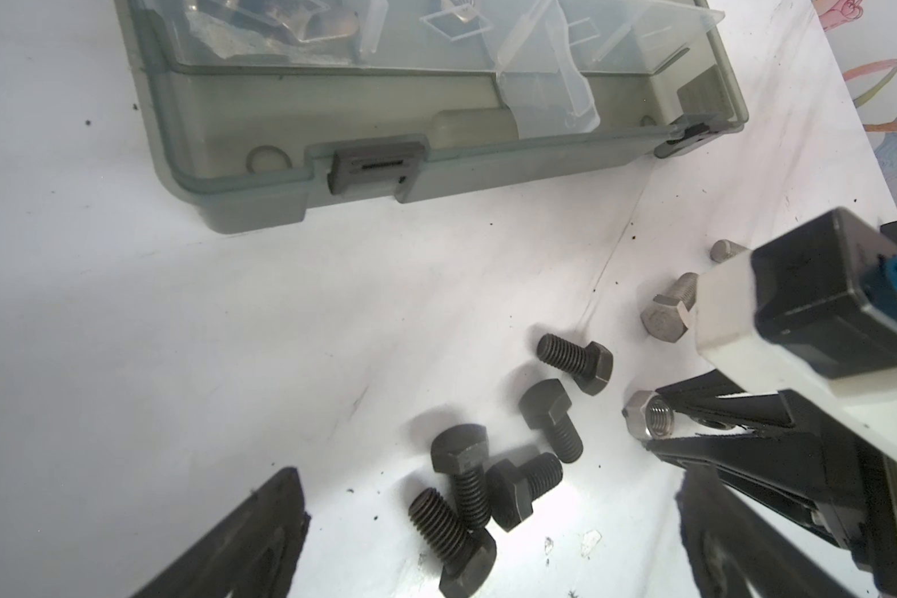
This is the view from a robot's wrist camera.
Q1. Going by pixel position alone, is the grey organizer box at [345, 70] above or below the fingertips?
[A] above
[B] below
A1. [A] above

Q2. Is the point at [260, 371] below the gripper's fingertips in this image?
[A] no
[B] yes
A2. [A] no

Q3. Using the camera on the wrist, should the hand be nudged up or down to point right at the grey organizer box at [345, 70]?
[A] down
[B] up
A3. [B] up

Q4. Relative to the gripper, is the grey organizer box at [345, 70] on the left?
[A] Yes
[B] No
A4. [A] Yes

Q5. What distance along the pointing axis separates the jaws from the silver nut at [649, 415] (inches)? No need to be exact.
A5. 3 inches.

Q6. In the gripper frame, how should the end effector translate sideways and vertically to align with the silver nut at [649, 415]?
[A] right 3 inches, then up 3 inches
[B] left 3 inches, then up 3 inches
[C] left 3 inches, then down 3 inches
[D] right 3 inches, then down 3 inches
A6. [D] right 3 inches, then down 3 inches

